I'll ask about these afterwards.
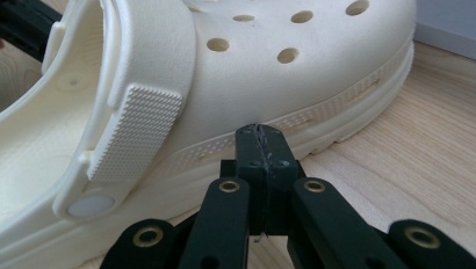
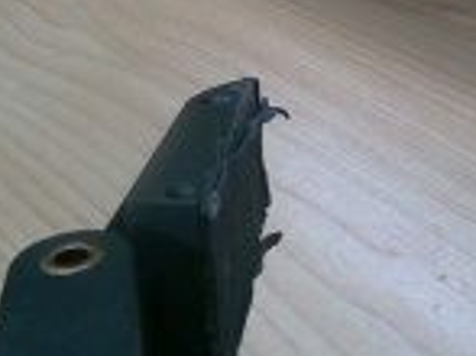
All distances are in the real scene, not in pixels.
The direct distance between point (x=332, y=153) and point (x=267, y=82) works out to 38 mm.
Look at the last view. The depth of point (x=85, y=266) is 72 mm.
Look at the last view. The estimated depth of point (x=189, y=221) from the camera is 74 mm.
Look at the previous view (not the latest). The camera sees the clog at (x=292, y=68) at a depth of 111 mm.
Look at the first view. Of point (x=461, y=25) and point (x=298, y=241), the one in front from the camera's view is point (x=298, y=241).
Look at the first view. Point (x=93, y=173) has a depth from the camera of 75 mm.
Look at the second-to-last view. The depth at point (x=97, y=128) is 72 mm.
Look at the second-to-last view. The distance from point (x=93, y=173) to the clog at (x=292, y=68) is 87 mm.
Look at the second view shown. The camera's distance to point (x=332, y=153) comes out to 209 mm.
